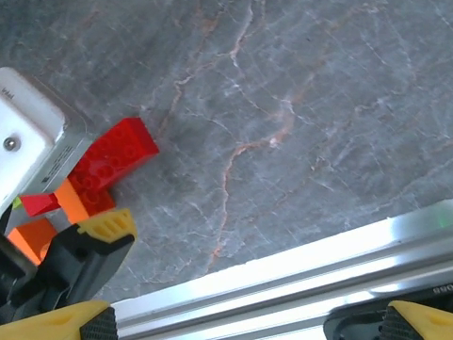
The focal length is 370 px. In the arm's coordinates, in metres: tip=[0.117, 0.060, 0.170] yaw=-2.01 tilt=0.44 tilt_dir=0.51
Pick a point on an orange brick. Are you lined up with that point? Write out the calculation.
Orange brick: pixel (32, 237)
Spot straight below the gripper: (335, 185)
Error right in the picture ≈ -0.248 m
Error up in the picture ≈ -0.060 m
Picture right, in the arm's axes = (cos(yaw), sin(yaw)) = (cos(-2.01), sin(-2.01)) = (-0.425, -0.905)
Picture up, in the arm's axes = (-sin(yaw), cos(yaw)) = (0.905, -0.425)
Move = error right · picture right + error up · picture up = -0.248 · (-0.425, -0.905) + (-0.060) · (0.905, -0.425) = (0.051, 0.250) m
Goal = tip + move = (0.117, 0.060) + (0.051, 0.250) = (0.168, 0.310) m
Distance to move = √(0.051² + 0.250²) = 0.255 m
Lined up (within 0.02 m)? 0.255 ≥ 0.02, so no
